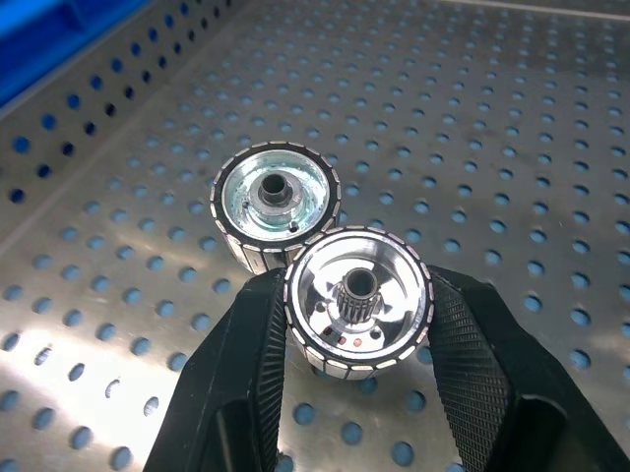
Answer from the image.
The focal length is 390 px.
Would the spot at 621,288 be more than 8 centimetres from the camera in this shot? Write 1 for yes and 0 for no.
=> 1
